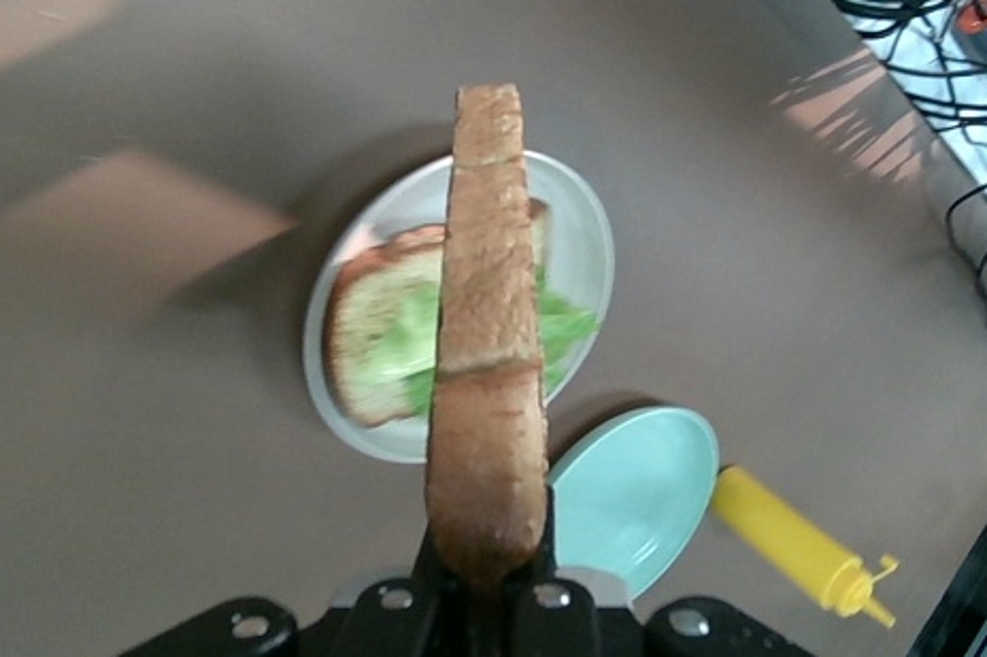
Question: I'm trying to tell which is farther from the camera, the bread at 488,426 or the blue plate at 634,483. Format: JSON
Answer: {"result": "blue plate"}

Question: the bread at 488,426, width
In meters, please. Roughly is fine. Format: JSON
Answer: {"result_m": 0.02}

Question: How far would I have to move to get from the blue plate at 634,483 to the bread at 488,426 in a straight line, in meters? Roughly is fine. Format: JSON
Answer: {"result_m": 0.58}

